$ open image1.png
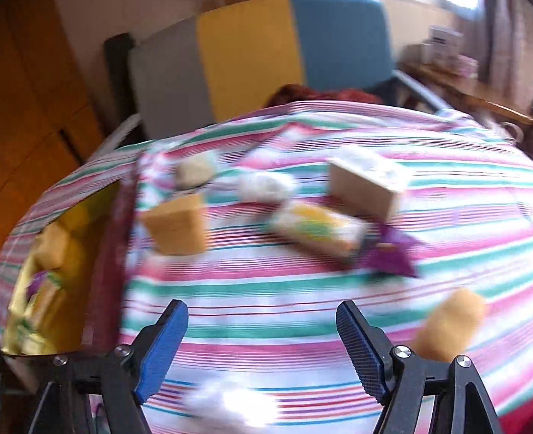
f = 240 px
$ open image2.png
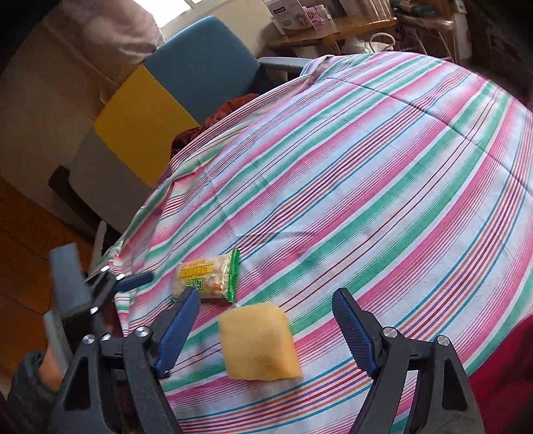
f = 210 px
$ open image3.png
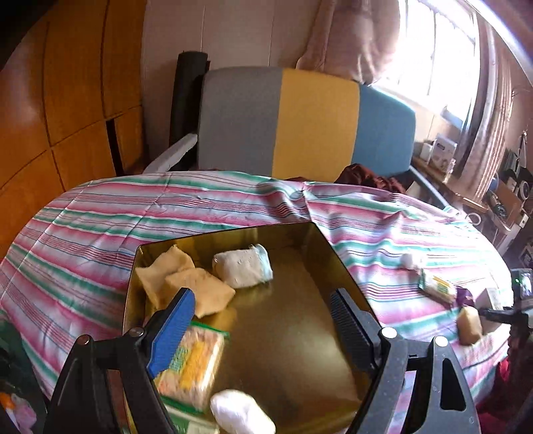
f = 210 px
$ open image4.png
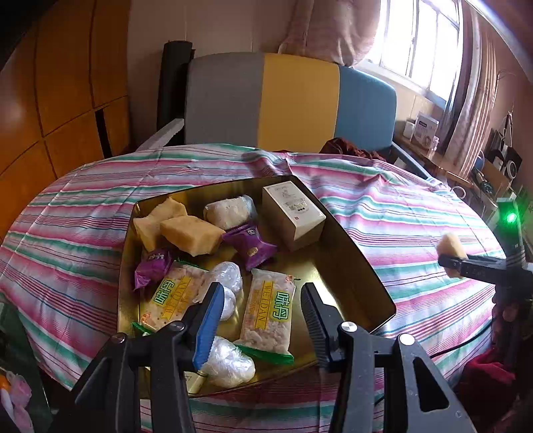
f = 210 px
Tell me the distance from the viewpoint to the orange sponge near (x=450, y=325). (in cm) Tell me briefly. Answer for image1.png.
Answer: 11.3 cm or so.
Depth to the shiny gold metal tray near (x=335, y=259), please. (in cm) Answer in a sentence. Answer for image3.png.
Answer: The shiny gold metal tray near (x=335, y=259) sits about 26.8 cm away.
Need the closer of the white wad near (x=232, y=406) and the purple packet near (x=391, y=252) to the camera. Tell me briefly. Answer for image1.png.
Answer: Going with the white wad.
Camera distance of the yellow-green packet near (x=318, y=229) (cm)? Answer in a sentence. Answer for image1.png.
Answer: Its depth is about 23.3 cm.
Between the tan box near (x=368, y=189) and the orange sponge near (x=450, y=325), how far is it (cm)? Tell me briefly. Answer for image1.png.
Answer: roughly 16.9 cm
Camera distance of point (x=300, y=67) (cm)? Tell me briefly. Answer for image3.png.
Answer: Maybe 80.6 cm.
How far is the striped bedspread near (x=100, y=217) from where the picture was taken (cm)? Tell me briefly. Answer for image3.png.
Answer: 37.2 cm or so.
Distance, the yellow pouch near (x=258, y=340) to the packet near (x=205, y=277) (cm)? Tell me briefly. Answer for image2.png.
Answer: About 10.4 cm, straight-line.
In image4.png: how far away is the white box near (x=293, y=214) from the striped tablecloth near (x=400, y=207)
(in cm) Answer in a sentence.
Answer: It comes to 33.8 cm.
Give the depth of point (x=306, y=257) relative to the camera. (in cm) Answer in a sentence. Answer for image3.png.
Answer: I'd say 32.4 cm.
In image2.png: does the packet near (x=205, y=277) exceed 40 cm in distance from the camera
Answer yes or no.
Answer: no
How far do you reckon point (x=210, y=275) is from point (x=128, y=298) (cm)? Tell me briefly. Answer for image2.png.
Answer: Just about 27.0 cm.
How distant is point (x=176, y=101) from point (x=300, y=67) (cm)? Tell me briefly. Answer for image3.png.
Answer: Roughly 67.9 cm in a straight line.
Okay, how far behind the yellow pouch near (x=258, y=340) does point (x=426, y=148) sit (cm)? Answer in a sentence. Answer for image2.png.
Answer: Depth difference is 2.3 cm.
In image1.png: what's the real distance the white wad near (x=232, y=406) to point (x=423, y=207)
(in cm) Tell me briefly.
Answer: 30.5 cm or so.
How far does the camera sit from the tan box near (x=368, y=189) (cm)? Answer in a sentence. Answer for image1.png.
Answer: The depth is 24.5 cm.
